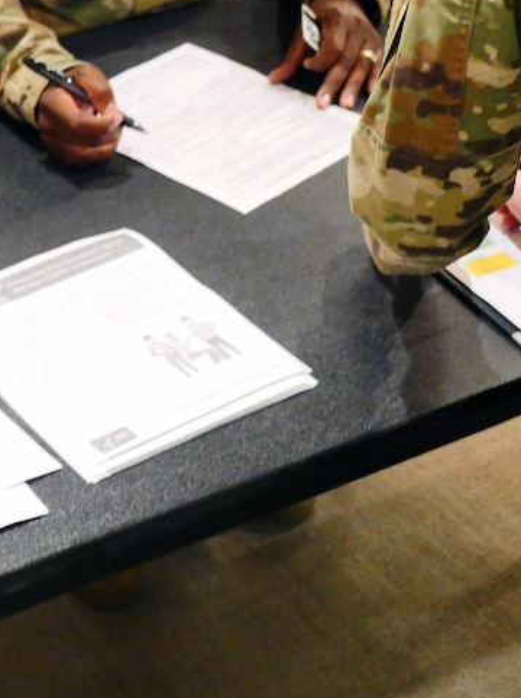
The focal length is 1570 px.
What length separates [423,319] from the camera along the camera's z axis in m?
1.40

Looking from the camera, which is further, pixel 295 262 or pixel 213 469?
pixel 295 262

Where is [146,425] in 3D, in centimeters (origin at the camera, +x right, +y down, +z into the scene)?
(-9, 6, 126)

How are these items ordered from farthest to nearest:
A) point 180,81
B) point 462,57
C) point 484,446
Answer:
point 484,446
point 180,81
point 462,57

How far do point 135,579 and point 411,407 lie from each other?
842mm

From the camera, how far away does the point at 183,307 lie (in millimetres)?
1393

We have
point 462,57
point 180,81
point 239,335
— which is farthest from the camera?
point 180,81

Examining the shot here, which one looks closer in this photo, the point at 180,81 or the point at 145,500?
the point at 145,500

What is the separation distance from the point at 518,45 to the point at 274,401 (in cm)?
37

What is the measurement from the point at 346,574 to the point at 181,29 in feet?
2.44

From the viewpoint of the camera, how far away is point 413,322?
4.58ft

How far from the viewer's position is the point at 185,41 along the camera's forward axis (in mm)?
1821

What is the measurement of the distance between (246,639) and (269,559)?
5.3 inches

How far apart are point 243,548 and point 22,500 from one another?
96 cm

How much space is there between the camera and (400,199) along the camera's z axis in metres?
1.23

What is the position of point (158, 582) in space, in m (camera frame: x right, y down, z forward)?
(-0.13, 0.30, 2.08)

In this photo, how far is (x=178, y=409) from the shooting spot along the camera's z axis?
4.20 feet

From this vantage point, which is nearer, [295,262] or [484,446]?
[295,262]

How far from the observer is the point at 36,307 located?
1389mm

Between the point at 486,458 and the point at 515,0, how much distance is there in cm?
126

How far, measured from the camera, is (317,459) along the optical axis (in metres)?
1.25

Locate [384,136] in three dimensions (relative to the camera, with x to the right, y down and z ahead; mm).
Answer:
(96, -164, 1209)

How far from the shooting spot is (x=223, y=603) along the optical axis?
2.06 meters
